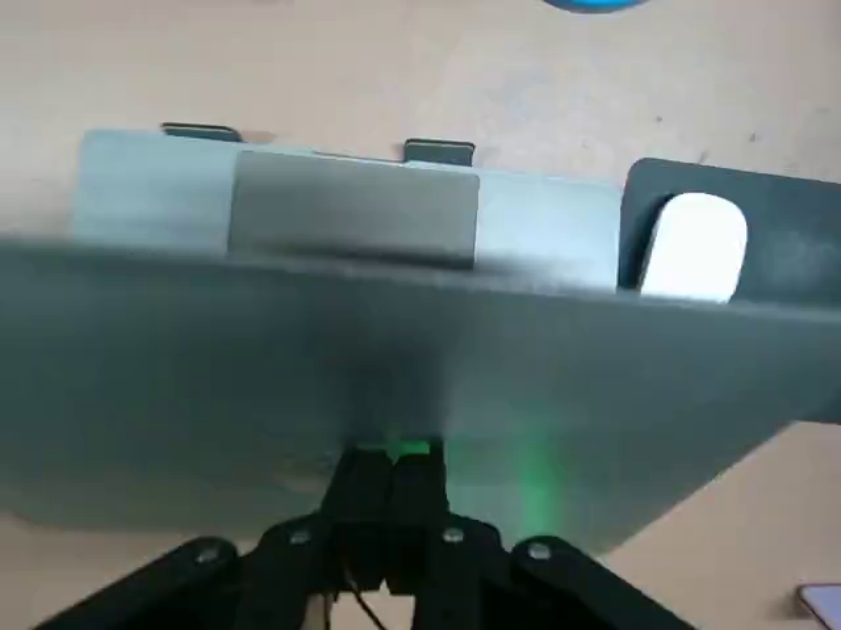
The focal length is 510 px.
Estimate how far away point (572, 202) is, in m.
0.290
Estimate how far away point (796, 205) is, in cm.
32.2
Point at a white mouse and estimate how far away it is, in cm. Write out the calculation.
Location: (691, 246)
Edge pixels: (651, 239), (743, 258)
Size in pixels = √((743 - 651)² + (258 - 239)²) = 94 px
Physical size ≈ 5.9 cm
Distance = focal length · physical size / size in pixels = 510 · 5.9 / 94 = 32.0 cm
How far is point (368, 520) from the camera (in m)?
0.109
